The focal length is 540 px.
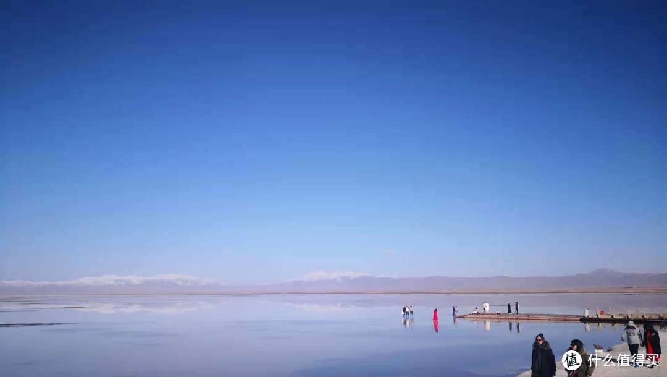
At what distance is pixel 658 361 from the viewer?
1867 cm

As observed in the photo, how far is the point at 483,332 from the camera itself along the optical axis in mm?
36906

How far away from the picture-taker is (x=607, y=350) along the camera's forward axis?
84.0 ft

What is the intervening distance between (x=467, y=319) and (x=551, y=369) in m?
36.1

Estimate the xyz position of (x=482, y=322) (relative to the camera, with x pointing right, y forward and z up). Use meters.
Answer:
(12.68, 45.53, -11.42)

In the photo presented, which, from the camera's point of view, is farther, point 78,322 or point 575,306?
point 575,306

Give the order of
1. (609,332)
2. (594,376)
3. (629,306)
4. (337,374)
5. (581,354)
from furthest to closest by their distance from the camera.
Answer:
(629,306) → (609,332) → (337,374) → (594,376) → (581,354)

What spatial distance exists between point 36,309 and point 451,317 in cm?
5951

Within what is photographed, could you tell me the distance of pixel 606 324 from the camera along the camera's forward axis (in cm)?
4269

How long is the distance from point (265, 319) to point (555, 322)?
2709 centimetres

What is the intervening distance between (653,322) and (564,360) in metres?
32.4

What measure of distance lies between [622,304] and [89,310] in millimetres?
75150

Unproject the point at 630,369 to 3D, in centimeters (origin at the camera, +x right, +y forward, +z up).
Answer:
(1019, 1839, -622)

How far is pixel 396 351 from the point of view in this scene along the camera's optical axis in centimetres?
2767

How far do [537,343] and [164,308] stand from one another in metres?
73.4

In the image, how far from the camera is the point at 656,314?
4406 cm

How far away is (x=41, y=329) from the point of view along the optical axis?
1687 inches

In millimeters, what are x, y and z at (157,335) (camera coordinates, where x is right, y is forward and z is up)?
(-12259, 37375, -10277)

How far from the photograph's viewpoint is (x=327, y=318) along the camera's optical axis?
54.9 meters

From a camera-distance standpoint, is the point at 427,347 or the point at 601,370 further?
the point at 427,347

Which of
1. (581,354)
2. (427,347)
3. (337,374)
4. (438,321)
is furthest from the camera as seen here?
(438,321)

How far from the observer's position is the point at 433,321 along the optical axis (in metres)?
47.4

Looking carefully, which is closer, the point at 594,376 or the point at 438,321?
the point at 594,376
